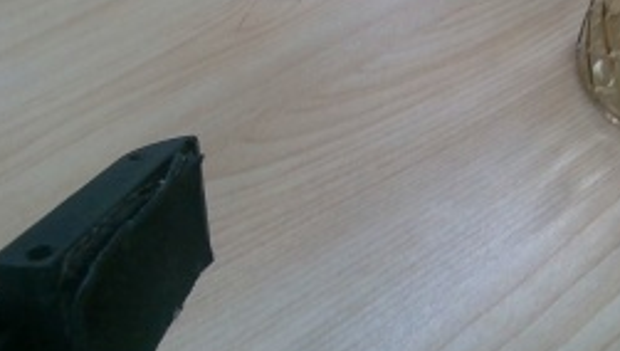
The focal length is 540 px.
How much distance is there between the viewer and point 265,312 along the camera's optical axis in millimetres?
175

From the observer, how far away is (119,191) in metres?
0.076

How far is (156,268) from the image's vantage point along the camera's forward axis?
0.081 m

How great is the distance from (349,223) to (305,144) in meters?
0.036

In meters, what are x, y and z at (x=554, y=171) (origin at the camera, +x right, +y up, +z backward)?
(0.087, 0.001, -0.182)

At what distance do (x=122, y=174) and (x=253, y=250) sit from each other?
108 mm

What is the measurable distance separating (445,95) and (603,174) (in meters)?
0.065

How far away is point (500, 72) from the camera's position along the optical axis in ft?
0.668

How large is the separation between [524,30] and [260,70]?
112mm

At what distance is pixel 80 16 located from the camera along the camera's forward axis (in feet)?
0.813

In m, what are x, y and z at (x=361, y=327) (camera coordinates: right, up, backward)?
(0.017, -0.046, -0.168)

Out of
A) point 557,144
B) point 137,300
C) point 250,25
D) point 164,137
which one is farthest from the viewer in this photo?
point 250,25

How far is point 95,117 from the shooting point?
0.220m

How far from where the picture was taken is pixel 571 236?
171mm

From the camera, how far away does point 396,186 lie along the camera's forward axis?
18.8cm

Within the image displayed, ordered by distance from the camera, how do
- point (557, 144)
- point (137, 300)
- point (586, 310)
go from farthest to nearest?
point (557, 144)
point (586, 310)
point (137, 300)

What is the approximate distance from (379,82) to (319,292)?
3.34 inches

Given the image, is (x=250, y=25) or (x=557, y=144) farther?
(x=250, y=25)

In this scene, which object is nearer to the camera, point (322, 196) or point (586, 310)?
point (586, 310)

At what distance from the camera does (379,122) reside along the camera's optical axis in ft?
0.660

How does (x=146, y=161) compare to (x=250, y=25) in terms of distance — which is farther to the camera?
(x=250, y=25)

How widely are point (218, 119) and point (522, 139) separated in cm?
11.5

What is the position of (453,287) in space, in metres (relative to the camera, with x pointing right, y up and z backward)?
(0.046, -0.036, -0.169)
